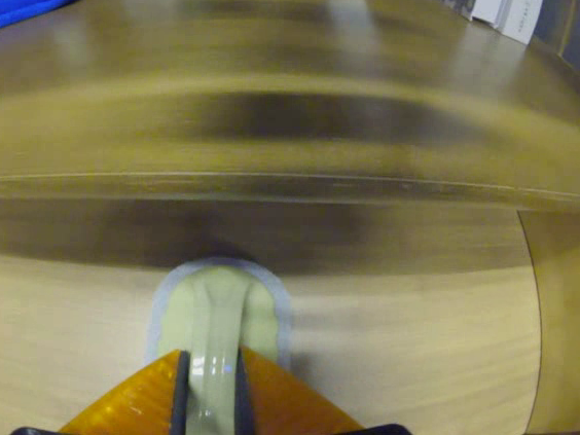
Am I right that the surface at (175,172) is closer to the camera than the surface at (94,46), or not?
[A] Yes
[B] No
A
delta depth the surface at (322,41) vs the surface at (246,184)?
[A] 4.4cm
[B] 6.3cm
A
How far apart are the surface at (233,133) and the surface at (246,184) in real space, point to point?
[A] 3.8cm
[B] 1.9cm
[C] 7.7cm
B
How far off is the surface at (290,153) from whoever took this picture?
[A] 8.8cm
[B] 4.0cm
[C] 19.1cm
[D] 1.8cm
A
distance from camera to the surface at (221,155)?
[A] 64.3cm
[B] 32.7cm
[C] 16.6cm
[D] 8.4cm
D
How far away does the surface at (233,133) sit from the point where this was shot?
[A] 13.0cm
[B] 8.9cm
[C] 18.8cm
B
